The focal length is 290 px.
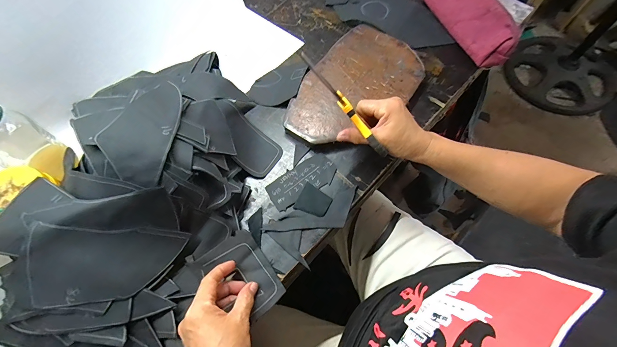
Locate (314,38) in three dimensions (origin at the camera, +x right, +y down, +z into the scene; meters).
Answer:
(0.012, -0.272, 0.585)

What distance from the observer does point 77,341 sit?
0.341 m

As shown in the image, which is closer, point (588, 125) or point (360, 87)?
point (360, 87)

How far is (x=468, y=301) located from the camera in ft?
0.815

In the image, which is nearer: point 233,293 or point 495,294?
point 495,294

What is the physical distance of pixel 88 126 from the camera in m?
0.336

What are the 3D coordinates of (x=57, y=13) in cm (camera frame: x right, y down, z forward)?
(-38.0, -24.2, 44.1)

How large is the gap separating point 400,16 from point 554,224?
47.1cm

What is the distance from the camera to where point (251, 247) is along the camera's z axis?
40.2 cm

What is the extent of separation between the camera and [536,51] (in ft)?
4.477

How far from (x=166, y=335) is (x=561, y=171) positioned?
0.518 meters

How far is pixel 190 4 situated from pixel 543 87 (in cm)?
148.9

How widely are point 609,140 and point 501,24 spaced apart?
1115mm

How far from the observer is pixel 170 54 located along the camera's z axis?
0.553 meters

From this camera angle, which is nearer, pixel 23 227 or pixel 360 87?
pixel 23 227

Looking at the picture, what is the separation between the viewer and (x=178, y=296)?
37.3 centimetres

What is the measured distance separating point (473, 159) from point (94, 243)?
48.2 cm

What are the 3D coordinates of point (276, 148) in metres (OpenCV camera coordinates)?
(-0.052, -0.041, 0.477)

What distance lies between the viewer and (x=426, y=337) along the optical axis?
25.2 centimetres

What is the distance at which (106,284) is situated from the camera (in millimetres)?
346

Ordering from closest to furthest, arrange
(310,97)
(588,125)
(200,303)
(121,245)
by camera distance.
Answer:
(200,303) → (121,245) → (310,97) → (588,125)

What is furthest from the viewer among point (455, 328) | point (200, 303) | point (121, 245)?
point (121, 245)

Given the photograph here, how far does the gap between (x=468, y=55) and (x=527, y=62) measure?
114.4cm
